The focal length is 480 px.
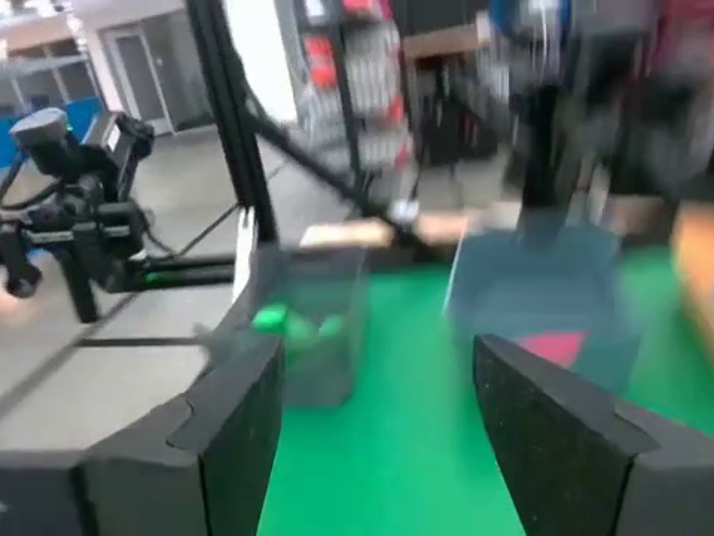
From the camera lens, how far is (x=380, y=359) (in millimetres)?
460

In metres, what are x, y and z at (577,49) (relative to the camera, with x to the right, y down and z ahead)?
(0.190, -0.188, 0.423)

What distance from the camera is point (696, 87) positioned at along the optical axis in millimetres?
381

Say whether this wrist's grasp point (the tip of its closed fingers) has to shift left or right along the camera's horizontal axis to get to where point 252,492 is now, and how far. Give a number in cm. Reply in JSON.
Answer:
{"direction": "left", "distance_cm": 2.2}

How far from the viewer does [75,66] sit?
3558 millimetres

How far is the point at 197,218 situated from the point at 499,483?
3.333 metres

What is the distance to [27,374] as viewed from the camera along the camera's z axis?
2.135m

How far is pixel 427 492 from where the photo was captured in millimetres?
323

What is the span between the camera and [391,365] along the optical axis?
45.0 centimetres

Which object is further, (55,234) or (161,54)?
(161,54)

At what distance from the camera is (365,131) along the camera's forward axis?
8.686 ft

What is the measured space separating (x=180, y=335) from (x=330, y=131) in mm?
1290

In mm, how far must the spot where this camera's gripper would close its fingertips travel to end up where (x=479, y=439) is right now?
282

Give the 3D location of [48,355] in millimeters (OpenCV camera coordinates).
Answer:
(-1515, 427, 2259)

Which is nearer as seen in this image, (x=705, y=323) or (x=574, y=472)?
(x=574, y=472)

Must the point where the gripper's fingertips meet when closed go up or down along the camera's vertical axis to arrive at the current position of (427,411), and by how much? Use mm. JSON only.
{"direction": "down", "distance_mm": 97}

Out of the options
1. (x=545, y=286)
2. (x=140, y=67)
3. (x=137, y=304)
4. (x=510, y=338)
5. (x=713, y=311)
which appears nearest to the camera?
(x=510, y=338)

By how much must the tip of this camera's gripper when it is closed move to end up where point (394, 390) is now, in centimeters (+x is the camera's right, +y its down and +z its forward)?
(2.8, 8.7, 30.8)

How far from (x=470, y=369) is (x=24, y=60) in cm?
407.0

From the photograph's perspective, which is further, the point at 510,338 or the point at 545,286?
the point at 545,286

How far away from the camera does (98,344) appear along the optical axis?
227.1 cm

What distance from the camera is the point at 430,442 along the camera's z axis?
360mm

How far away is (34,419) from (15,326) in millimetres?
1110

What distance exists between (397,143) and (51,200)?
237.9 centimetres

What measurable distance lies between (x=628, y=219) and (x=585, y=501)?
1.921ft

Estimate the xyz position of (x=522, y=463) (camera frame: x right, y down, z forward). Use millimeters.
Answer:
(29, 34, 85)

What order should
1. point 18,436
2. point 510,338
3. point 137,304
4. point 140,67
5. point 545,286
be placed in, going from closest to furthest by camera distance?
point 510,338, point 545,286, point 18,436, point 137,304, point 140,67
